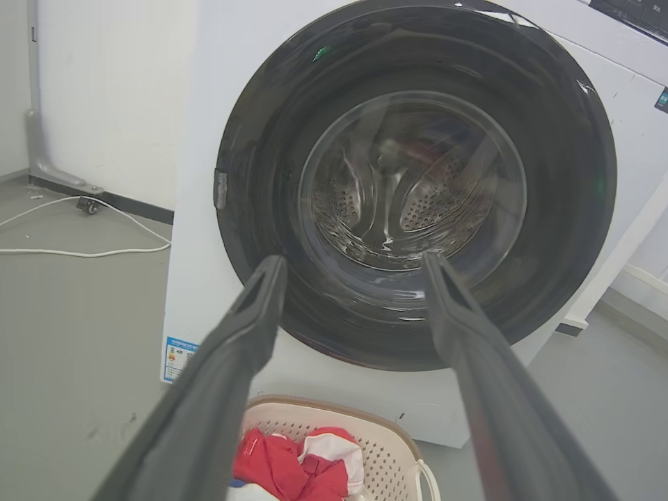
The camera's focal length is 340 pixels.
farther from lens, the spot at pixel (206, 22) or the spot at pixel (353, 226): spot at pixel (353, 226)
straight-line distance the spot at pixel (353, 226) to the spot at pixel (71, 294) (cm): 70.1
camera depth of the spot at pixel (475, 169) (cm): 43.3
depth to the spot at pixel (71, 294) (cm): 81.3
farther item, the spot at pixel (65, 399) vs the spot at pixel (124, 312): spot at pixel (124, 312)
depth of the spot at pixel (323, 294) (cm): 49.8
